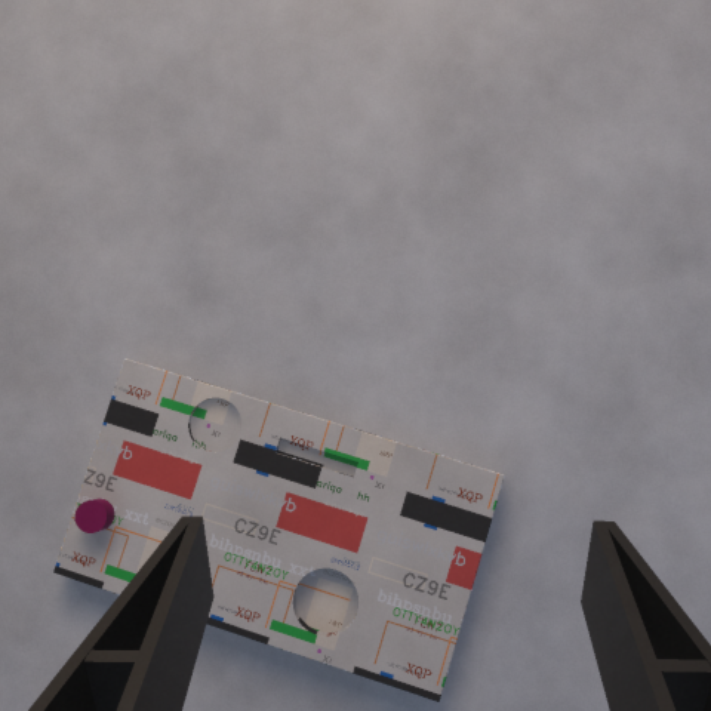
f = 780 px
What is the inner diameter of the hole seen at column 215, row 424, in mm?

28 millimeters.

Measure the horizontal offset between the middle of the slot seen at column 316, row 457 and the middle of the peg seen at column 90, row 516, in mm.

115 millimeters.

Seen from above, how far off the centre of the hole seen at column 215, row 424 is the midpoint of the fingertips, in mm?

105 millimeters.

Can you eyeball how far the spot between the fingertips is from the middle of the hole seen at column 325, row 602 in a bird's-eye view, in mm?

76 millimeters.

